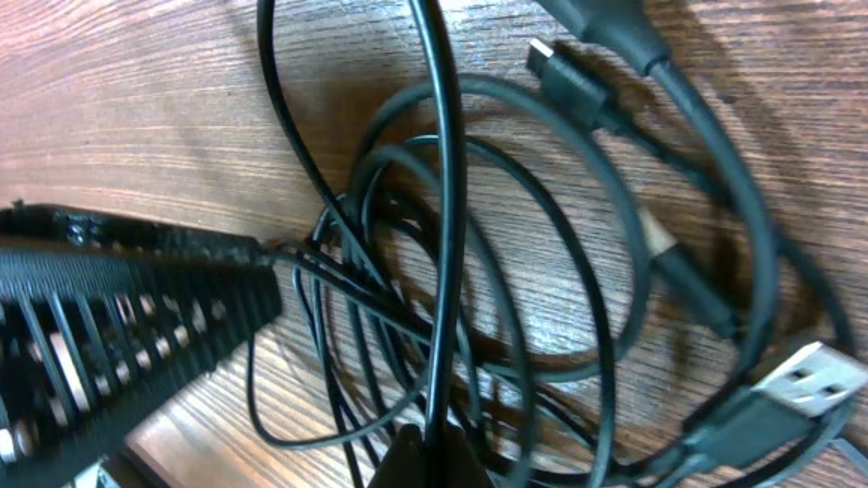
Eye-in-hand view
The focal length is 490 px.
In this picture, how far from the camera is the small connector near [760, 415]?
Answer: Its depth is about 9.3 cm.
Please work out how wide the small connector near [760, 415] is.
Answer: My estimate is 1.6 cm.
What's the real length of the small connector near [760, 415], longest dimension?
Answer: Best guess, 3.5 cm.
